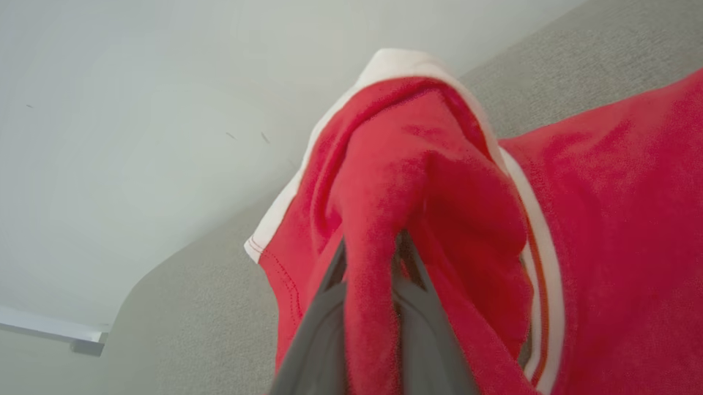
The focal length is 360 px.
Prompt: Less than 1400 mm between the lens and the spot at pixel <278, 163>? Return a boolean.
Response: True

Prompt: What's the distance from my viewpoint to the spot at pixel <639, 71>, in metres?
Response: 0.191 m

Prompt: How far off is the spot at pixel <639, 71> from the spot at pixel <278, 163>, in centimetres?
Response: 45.7 cm

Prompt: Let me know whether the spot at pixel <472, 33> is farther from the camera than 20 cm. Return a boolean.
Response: True

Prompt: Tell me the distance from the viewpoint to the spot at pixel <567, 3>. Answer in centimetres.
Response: 32.2 cm

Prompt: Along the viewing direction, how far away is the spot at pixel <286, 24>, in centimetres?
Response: 39.7 cm

